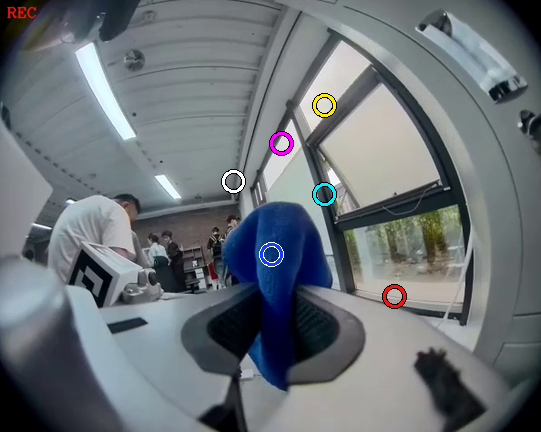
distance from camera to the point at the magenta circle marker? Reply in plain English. It's roughly 1.846 meters from the lens.
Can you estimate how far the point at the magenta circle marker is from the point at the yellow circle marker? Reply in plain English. Around 0.917 meters, point to point.
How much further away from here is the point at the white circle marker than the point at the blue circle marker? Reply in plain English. Estimated 3.509 meters.
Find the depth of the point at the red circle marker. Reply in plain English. About 0.704 meters from the camera.
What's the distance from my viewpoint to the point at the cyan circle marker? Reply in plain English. It's 1.128 meters away.
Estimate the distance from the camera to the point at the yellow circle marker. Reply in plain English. Close to 0.990 meters.
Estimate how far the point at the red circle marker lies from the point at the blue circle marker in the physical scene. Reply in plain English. About 1.230 meters apart.
